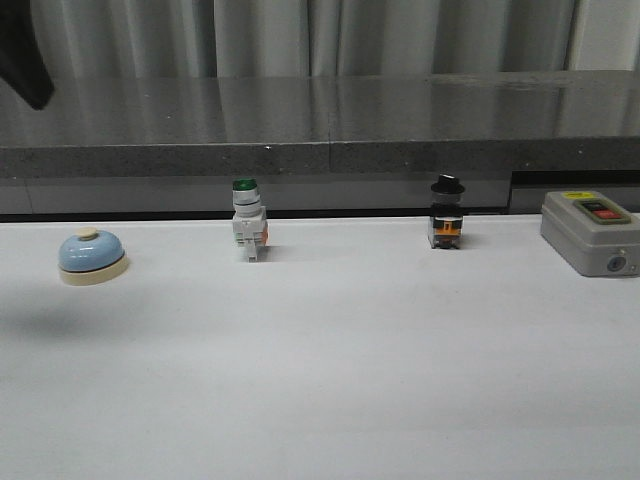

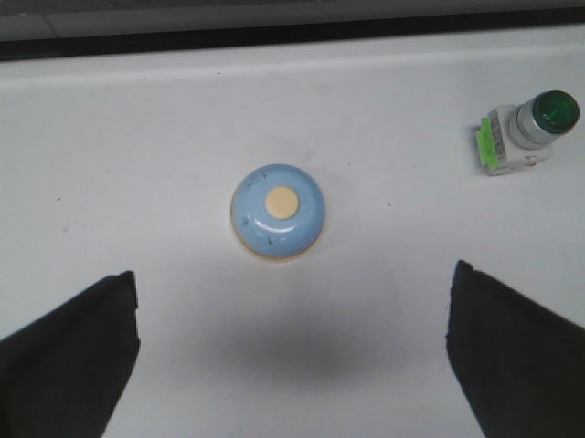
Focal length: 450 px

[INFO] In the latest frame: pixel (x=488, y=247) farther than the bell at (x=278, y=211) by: 4.9 centimetres.
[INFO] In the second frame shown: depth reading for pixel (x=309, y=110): 32.6 centimetres.
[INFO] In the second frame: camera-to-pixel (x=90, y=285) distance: 28.5 centimetres.
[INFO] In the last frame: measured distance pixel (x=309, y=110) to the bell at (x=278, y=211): 9.6 centimetres.
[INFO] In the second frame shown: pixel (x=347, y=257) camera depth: 30.5 centimetres.
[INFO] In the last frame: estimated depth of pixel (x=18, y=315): 27.5 centimetres.
